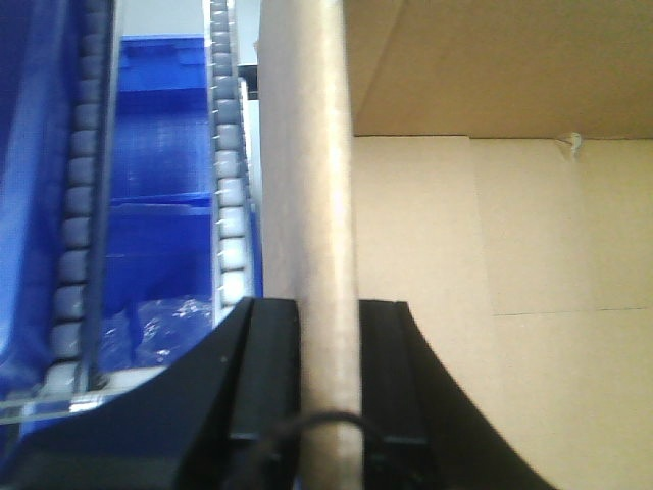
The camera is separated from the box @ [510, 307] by 33.3 cm.
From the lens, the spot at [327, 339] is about 9.3 cm away.
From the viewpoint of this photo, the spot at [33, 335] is 35.8 cm away.
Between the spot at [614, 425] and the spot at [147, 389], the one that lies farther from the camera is the spot at [614, 425].
